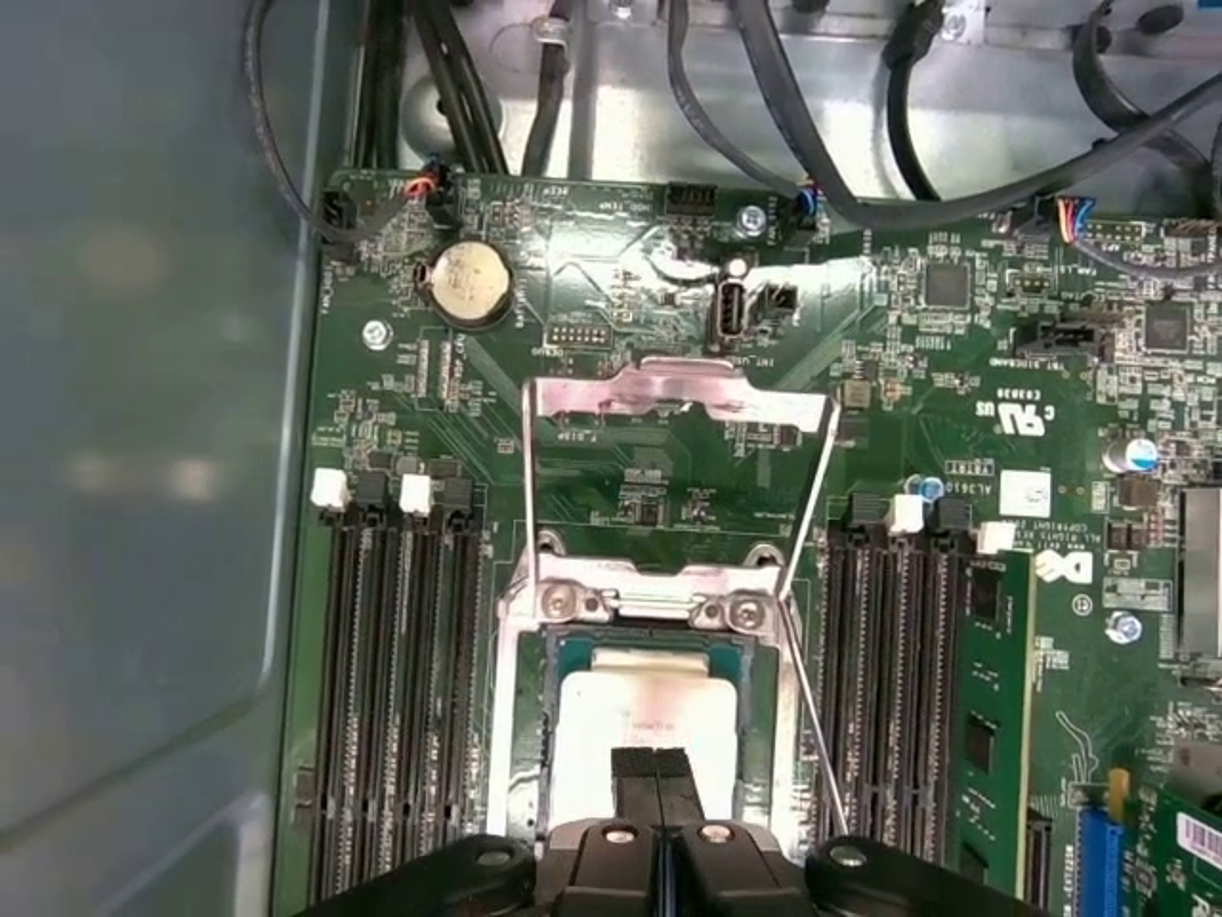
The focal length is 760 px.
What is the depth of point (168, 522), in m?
0.139
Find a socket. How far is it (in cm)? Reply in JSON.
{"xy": [514, 648], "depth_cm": 18.9}
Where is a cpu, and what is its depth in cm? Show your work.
Position in the image: (640, 711)
Edges: (552, 737), (737, 737)
Size in the image = 737 − 552 = 185 px
Real size ≈ 4.5 cm
Distance = focal length × real size / size in the image = 760 × 4.5 / 185 = 18.5 cm
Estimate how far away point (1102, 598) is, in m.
0.192
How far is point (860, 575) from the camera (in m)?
0.188
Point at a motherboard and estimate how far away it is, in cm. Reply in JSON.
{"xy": [632, 287], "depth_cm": 19.6}
